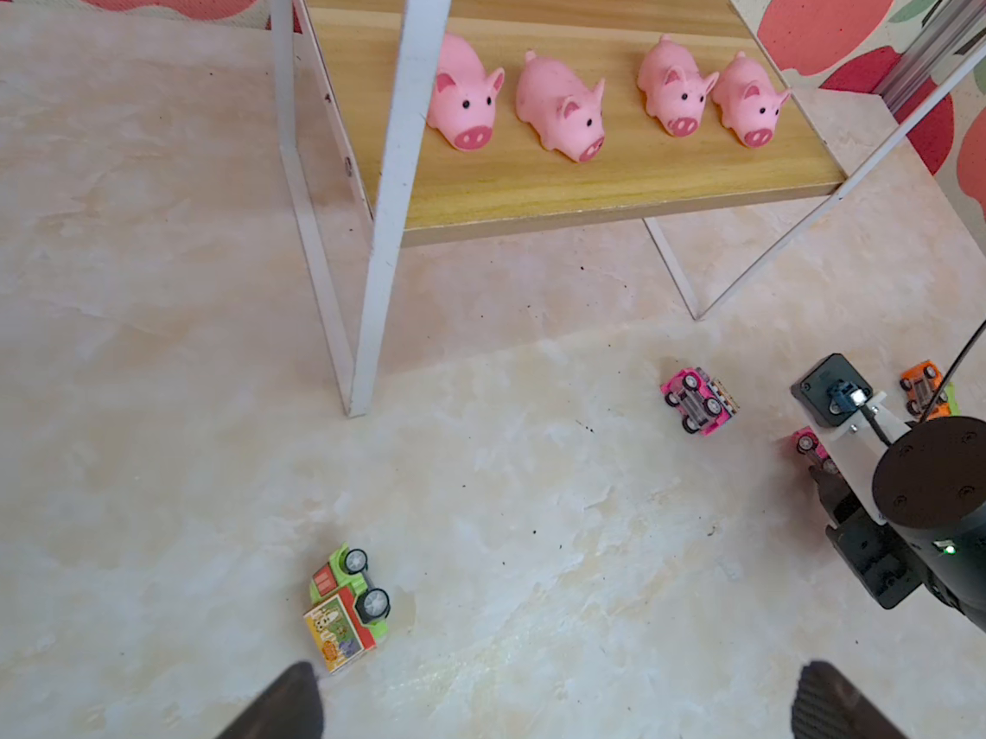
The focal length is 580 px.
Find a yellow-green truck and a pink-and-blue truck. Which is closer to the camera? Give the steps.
Yellow-green truck: at (347, 609), depth ≈ 28.1 cm
Pink-and-blue truck: at (700, 401), depth ≈ 42.3 cm
Comparison: 28.1 < 42.3
Answer: yellow-green truck
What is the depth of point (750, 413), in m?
0.462
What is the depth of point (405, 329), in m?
0.391
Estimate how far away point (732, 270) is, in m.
0.533
